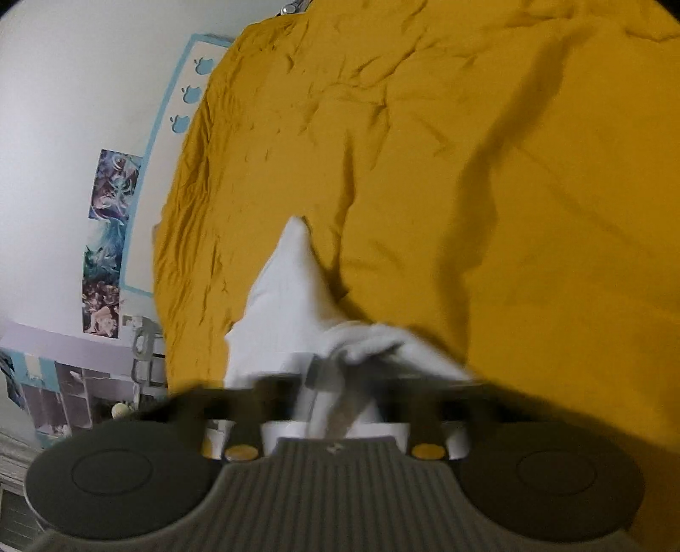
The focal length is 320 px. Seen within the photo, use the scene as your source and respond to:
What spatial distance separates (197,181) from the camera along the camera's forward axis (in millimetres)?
1270

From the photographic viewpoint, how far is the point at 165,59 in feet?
3.588

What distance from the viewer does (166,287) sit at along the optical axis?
136.8 cm

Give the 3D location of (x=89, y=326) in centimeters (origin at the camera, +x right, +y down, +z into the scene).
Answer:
(-187.9, 30.2, 183.5)

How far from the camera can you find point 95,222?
4.976 ft

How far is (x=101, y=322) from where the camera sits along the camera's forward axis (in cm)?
186.8

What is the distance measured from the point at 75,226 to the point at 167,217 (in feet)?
2.771

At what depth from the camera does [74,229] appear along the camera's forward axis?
58.04 inches

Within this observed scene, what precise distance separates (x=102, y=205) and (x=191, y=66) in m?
0.967

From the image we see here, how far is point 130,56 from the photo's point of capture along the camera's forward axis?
1.002 metres

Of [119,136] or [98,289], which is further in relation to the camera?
[98,289]

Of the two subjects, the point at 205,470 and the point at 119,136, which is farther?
the point at 119,136

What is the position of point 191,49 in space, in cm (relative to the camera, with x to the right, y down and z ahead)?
(-71.6, -113.5, 108.6)

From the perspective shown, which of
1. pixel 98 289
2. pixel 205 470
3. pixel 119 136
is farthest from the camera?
pixel 98 289

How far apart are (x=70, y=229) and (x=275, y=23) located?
173.1 cm

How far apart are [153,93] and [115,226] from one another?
85.1 centimetres

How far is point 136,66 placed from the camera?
1051mm

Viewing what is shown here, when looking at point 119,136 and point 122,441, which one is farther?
point 119,136

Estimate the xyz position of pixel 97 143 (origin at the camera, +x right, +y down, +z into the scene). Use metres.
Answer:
(-1.305, -0.766, 1.215)

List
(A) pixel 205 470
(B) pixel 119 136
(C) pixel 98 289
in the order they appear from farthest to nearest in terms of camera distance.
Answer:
(C) pixel 98 289 → (B) pixel 119 136 → (A) pixel 205 470

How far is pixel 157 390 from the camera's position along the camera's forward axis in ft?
5.794

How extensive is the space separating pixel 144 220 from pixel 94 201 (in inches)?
14.53

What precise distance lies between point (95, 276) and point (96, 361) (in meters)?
0.647
